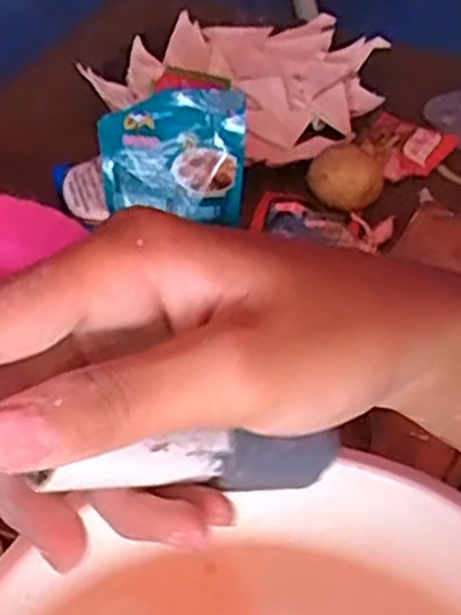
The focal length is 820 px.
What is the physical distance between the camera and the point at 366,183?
62.2 centimetres

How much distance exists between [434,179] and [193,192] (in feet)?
0.716

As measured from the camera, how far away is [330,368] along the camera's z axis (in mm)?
199

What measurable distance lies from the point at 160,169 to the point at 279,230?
116mm

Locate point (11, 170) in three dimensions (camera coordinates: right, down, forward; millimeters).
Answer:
(-177, -107, 718)

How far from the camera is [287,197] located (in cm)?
64.3

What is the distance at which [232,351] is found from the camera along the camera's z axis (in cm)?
18.8

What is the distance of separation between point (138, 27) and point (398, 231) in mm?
329

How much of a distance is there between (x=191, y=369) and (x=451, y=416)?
115mm

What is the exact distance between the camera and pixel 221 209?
567 mm

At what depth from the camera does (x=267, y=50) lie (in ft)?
2.482

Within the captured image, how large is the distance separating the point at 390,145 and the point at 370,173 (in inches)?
3.64

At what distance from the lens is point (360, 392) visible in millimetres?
205

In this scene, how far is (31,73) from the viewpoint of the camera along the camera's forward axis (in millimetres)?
779

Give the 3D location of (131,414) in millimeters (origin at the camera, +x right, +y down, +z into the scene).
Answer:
(-23, 25, 190)

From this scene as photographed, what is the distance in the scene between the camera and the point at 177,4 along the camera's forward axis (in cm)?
81.2

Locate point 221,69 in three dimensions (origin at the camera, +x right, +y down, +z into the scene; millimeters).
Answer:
(-6, -196, 746)
